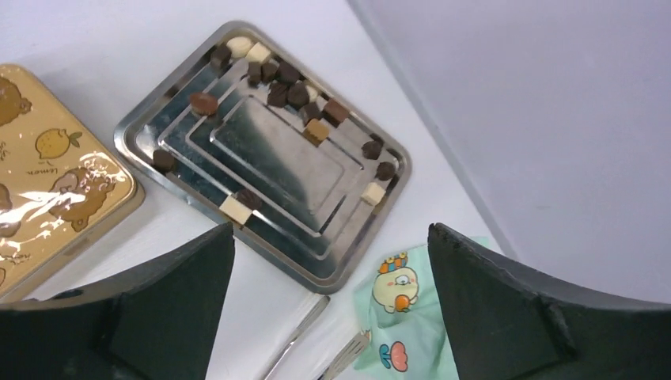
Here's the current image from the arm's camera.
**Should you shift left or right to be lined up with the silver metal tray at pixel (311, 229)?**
Left.

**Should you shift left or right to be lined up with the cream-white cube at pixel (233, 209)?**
Left.

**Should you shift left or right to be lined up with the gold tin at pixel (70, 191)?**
Left.

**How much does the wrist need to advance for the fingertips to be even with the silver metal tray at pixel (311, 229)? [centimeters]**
17.4 centimeters.

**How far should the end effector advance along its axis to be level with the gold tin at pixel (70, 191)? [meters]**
0.131 meters.

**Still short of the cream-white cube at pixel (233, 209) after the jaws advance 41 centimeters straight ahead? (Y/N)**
N.

